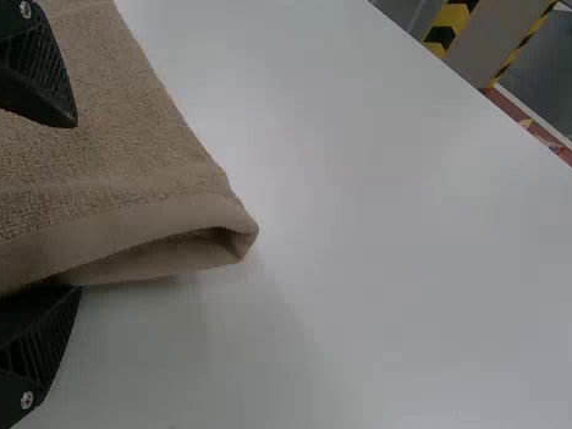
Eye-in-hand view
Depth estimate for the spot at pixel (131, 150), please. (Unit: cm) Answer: Approx. 23.5cm
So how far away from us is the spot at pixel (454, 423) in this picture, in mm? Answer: Approx. 214mm
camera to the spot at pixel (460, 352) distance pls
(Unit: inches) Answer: Approx. 9.6in
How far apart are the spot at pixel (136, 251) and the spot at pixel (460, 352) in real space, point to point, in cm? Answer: Approx. 16.3cm
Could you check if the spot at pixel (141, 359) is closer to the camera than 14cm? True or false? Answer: False
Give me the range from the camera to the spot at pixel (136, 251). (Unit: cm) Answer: Approx. 20.1cm
